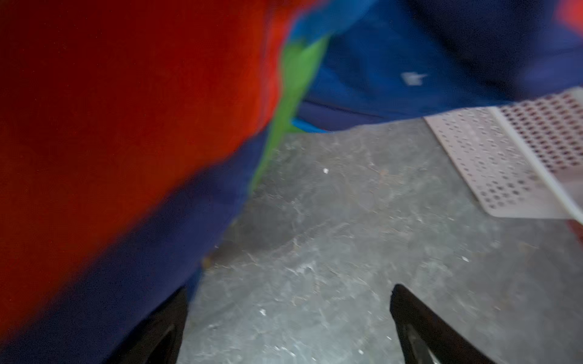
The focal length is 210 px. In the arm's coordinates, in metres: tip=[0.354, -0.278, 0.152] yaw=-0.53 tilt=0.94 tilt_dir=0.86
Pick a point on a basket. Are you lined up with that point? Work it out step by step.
Basket: at (491, 157)
Spot straight below the gripper: (255, 292)
Error right in the picture ≈ 0.341 m
Error up in the picture ≈ 0.167 m
Picture right, in the arm's axes = (cos(yaw), sin(yaw)) = (cos(-0.53), sin(-0.53)) = (0.863, -0.506)
Picture up, in the arm's axes = (-sin(yaw), cos(yaw)) = (0.506, 0.863)
Move = error right · picture right + error up · picture up = 0.341 · (0.863, -0.506) + 0.167 · (0.506, 0.863) = (0.379, -0.028) m
Target = tip + move = (0.354, -0.278) + (0.379, -0.028) = (0.733, -0.306) m
Distance to move = √(0.379² + (-0.028)²) = 0.380 m
Lined up (within 0.02 m)? 0.380 ≥ 0.02, so no
